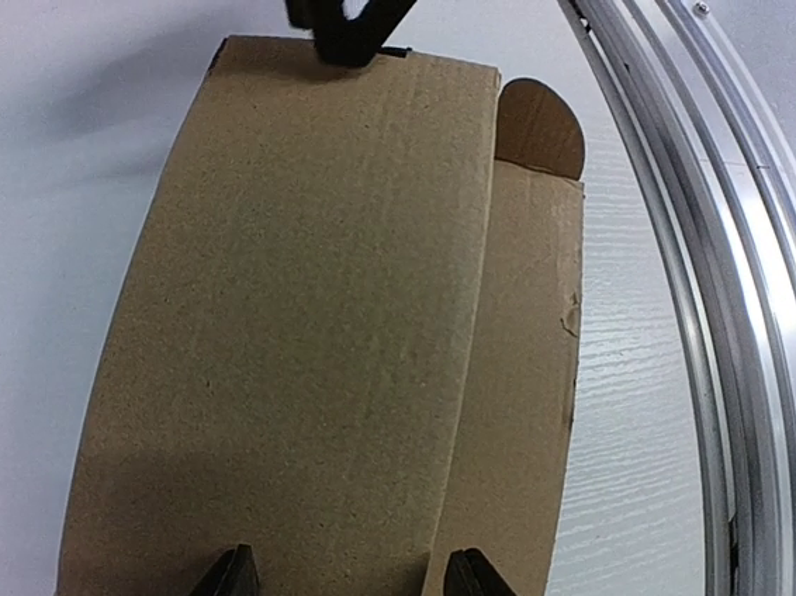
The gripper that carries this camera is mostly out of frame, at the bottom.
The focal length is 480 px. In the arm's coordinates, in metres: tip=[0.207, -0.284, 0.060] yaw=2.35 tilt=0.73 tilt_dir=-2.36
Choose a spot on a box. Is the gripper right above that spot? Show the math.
Box: at (284, 383)
Spot straight below the gripper: (352, 574)
Error right in the image: about -0.015 m
Error up in the image: about 0.043 m
Image right, in the arm's axes = (cos(yaw), sin(yaw)) = (cos(2.35), sin(2.35)) = (-0.703, 0.711)
Image up, in the arm's axes = (-sin(yaw), cos(yaw)) = (-0.711, -0.703)
Move = error right * image right + error up * image up = -0.015 * (-0.703, 0.711) + 0.043 * (-0.711, -0.703) = (-0.020, -0.041) m
Goal = tip + move = (0.207, -0.284) + (-0.020, -0.041) = (0.187, -0.325) m
Length of the move = sqrt((-0.020)^2 + (-0.041)^2) = 0.046 m
Lined up (within 0.02 m)? 0.046 >= 0.02, so no
